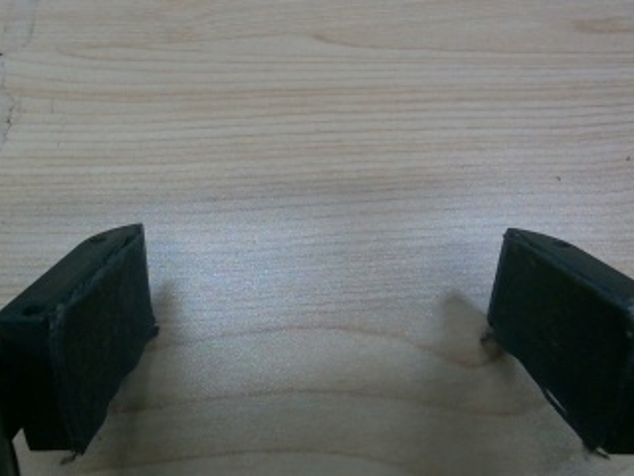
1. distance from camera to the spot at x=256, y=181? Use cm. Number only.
14.9
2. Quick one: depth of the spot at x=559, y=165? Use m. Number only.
0.165
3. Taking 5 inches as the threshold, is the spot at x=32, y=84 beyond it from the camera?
Yep.
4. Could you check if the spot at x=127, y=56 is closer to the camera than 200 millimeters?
Yep.
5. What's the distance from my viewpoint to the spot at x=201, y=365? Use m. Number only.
0.123
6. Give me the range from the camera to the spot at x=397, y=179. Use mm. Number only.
155
